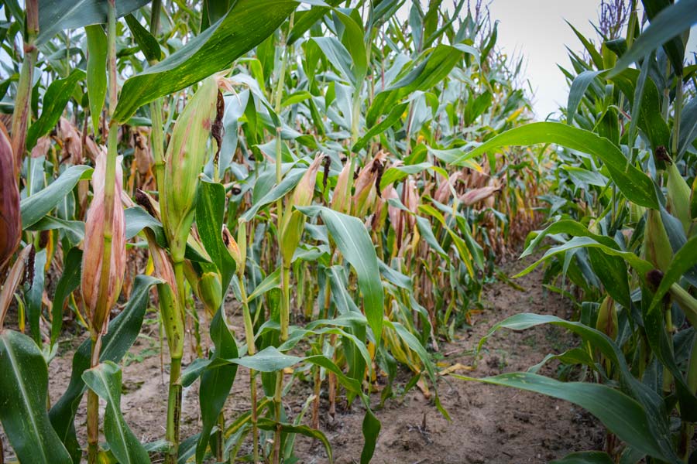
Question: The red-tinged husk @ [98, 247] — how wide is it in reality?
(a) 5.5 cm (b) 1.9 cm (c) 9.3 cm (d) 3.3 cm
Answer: a

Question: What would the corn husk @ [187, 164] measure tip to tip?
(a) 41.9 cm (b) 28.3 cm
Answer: b

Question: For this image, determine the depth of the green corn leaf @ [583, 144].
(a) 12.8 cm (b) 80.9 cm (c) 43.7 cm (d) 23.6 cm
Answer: b

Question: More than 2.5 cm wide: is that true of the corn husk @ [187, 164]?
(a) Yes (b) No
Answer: a

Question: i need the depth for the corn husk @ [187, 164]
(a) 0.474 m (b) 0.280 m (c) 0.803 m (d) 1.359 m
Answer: c

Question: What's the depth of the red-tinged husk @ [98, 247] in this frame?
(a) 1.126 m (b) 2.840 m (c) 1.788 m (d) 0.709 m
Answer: d

